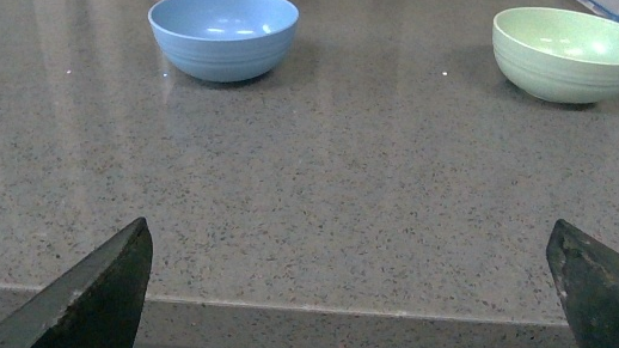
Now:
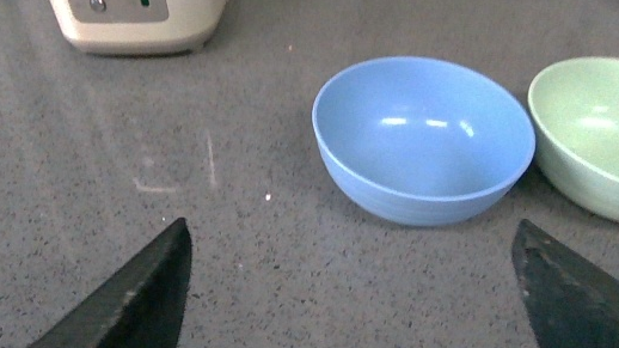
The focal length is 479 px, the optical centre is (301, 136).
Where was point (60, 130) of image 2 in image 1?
[152, 45]
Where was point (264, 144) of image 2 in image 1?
[306, 58]
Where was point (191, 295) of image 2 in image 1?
[262, 120]
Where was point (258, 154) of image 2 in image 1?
[302, 63]
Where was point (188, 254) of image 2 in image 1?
on the gripper
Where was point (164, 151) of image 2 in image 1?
hidden
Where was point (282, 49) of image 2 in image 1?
[315, 15]
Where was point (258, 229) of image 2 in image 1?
[306, 95]
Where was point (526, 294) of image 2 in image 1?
on the gripper
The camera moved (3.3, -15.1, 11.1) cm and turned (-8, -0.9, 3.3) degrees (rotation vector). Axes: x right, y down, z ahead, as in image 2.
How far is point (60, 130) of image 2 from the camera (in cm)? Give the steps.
In image 1: (152, 45)
Lens distortion: small
With the camera's turn undone = (152, 45) rotated by (8, 0.9, -3.3) degrees = (148, -17)
Parallax in y = -17 - 130 = -147 px
Pixels from centre = -17 - 136 = -153 px
Depth = (focal length * move down - pixels from centre * move ahead) / parallax = (479 * (-15.1) - (-153) * 11.1) / (-147) = (-7232.9 - (-1698.3)) / (-147) = -5534.6 / (-147) = 37.7 cm
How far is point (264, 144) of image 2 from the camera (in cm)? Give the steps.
In image 1: (306, 58)
Lens distortion: small
With the camera's turn undone = (306, 58) rotated by (8, 0.9, -3.3) degrees = (307, -13)
Parallax in y = -13 - 144 = -157 px
Pixels from centre = -13 - 136 = -149 px
Depth = (focal length * move down - pixels from centre * move ahead) / parallax = (479 * (-15.1) - (-149) * 11.1) / (-157) = (-7232.9 - (-1653.9)) / (-157) = -5579 / (-157) = 35.5 cm
